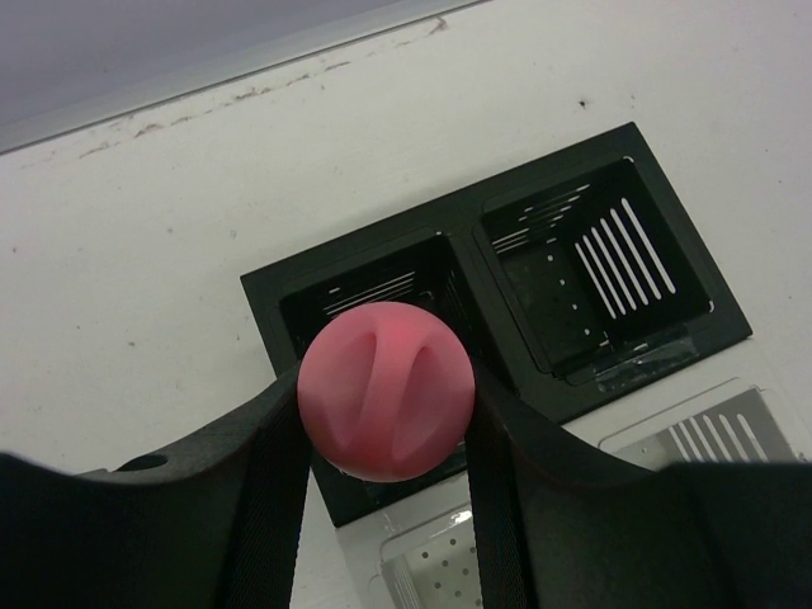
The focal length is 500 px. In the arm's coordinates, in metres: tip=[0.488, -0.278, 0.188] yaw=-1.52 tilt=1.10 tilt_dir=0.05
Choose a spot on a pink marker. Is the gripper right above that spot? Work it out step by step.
Pink marker: pixel (386, 391)
Spot straight below the gripper: (386, 389)
Error right in the image ≈ 0.002 m
Error up in the image ≈ -0.005 m
Image right, in the arm's axes = (cos(yaw), sin(yaw)) = (cos(-1.52), sin(-1.52)) = (0.051, -0.999)
Image up, in the arm's axes = (-sin(yaw), cos(yaw)) = (0.999, 0.051)
Move = error right · image right + error up · image up = 0.002 · (0.051, -0.999) + (-0.005) · (0.999, 0.051) = (-0.005, -0.002) m
New position = tip + move = (0.488, -0.278) + (-0.005, -0.002) = (0.483, -0.280) m
Distance to move = √((-0.005)² + (-0.002)²) = 0.005 m
Lined up (within 0.02 m)? 0.005 < 0.02, so yes
